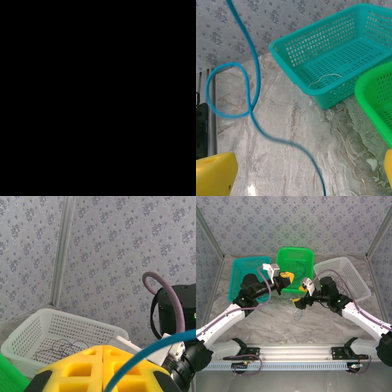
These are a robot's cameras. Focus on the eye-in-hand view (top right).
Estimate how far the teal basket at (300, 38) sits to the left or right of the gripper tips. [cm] left: 2.5
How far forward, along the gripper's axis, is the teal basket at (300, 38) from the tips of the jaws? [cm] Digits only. 43.9
